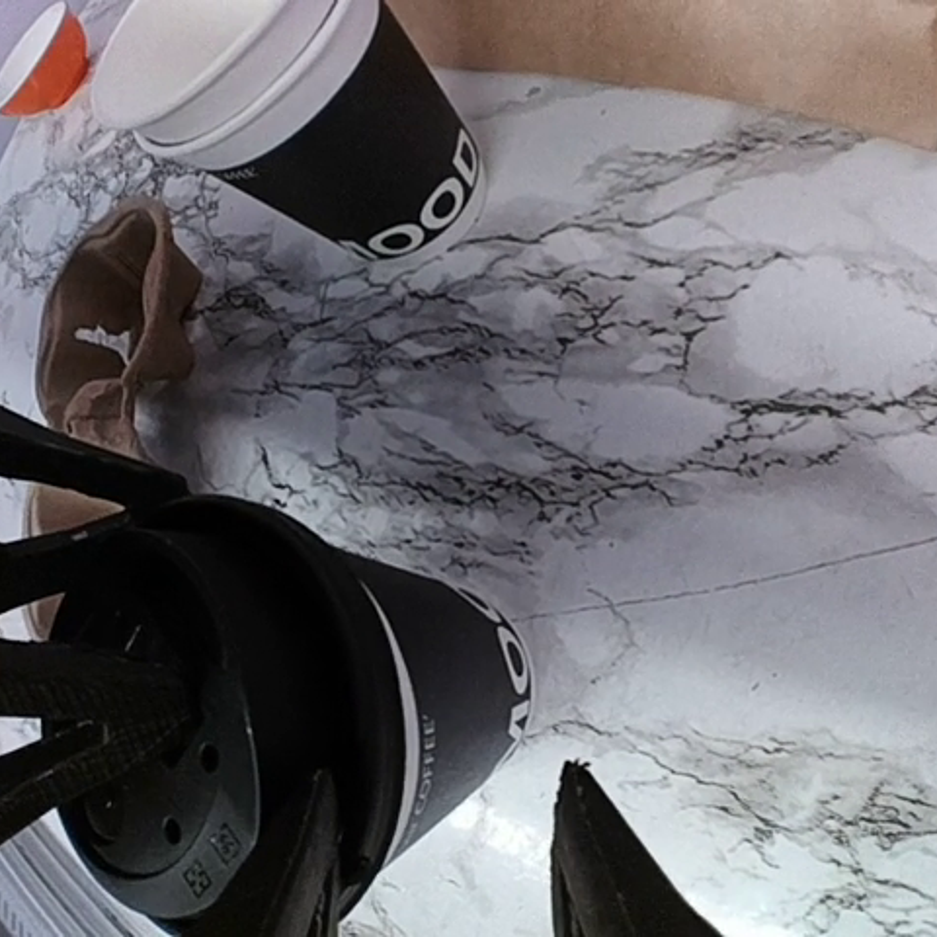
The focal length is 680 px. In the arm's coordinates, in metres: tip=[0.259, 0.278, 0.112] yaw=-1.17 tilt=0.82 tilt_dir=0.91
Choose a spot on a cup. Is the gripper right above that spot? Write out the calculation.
Cup: pixel (352, 145)
Where the gripper would land: (608, 712)
Gap right in the image ≈ -0.043 m
Gap up in the image ≈ 0.156 m
Image right, in the arm's axes = (cos(yaw), sin(yaw)) = (cos(-1.17), sin(-1.17)) = (0.390, -0.921)
Image up, in the arm's axes = (-sin(yaw), cos(yaw)) = (0.921, 0.390)
Move = gap right × image right + gap up × image up = -0.043 × (0.390, -0.921) + 0.156 × (0.921, 0.390) = (0.127, 0.100) m
Goal = tip + move = (0.259, 0.278) + (0.127, 0.100) = (0.386, 0.378) m
Distance to move = √(0.127² + 0.100²) = 0.162 m
Lined up (within 0.02 m)? 0.162 ≥ 0.02, so no
